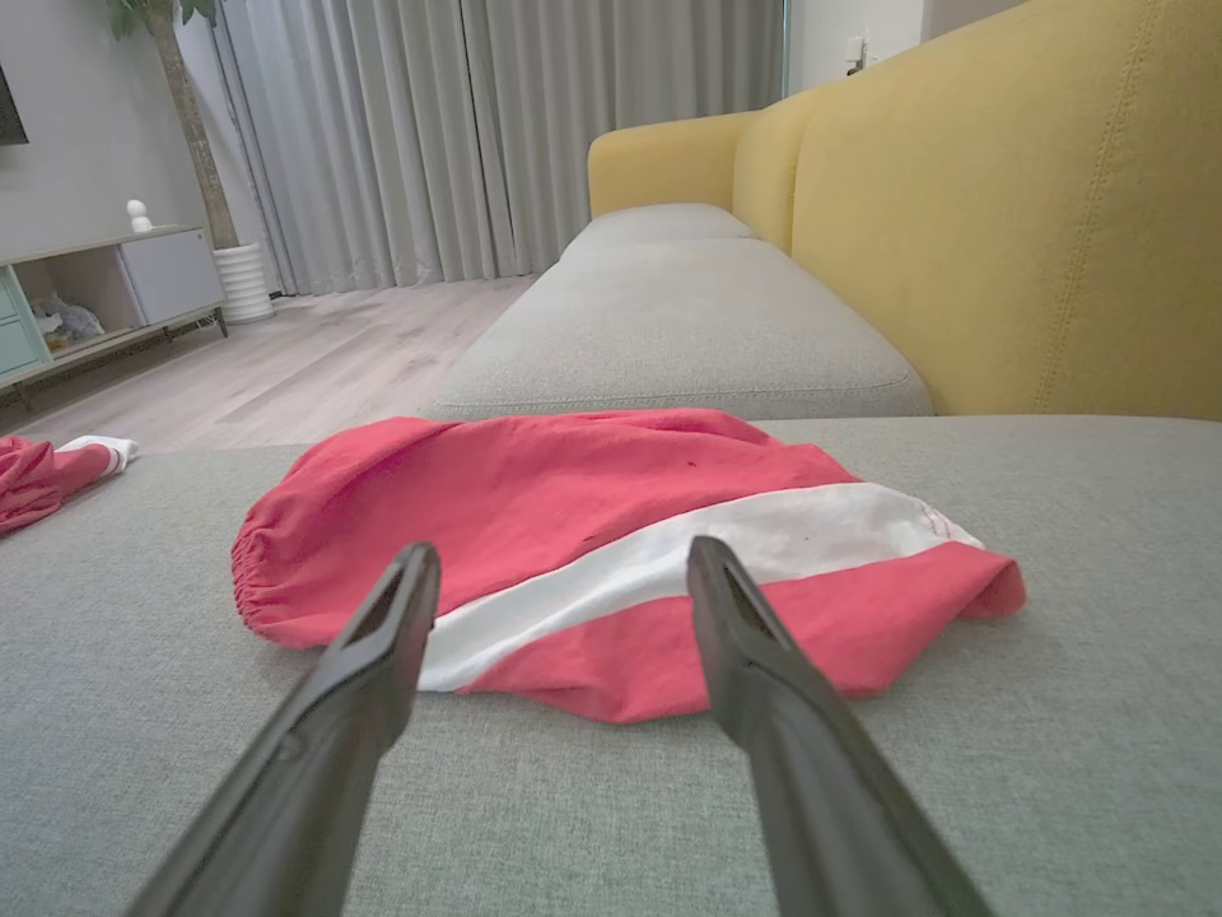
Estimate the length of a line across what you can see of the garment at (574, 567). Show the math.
Actual size ~ 29.7 cm
Edges: (235, 579), (997, 554)
Size in the image = sqrt((997 - 235)**2 + (579 - 554)**2) = 762 px
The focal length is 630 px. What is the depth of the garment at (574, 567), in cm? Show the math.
Depth = focal length * actual size / size in the image = 630 * 29.7 / 762 = 24.6 cm
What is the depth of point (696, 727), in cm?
21.1
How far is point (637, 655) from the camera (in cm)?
21.7
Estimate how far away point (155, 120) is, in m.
2.913
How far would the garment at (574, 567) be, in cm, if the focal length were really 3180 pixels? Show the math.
Depth = focal length * actual size / size in the image = 3180 * 29.7 / 762 = 123.9 cm
